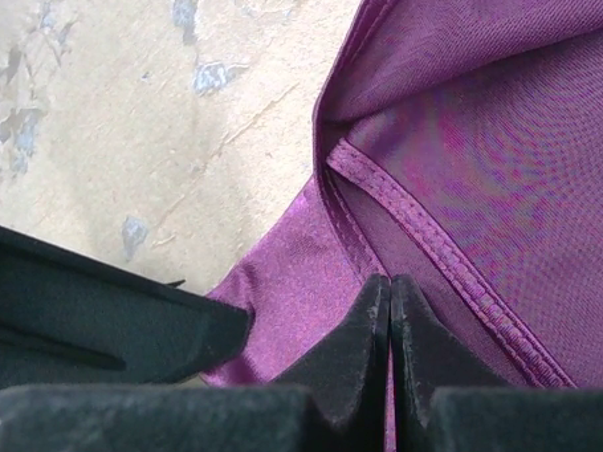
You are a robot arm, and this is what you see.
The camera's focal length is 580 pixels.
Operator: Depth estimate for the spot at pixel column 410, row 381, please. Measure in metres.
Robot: Roughly 0.079 m
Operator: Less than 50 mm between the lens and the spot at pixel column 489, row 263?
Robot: No
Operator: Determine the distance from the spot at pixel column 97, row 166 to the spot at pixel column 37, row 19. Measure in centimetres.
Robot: Roughly 11.0 cm
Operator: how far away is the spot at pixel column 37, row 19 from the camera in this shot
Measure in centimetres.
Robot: Roughly 32.0 cm
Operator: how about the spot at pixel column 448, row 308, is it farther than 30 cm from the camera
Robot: No
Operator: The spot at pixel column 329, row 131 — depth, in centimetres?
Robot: Roughly 16.1 cm
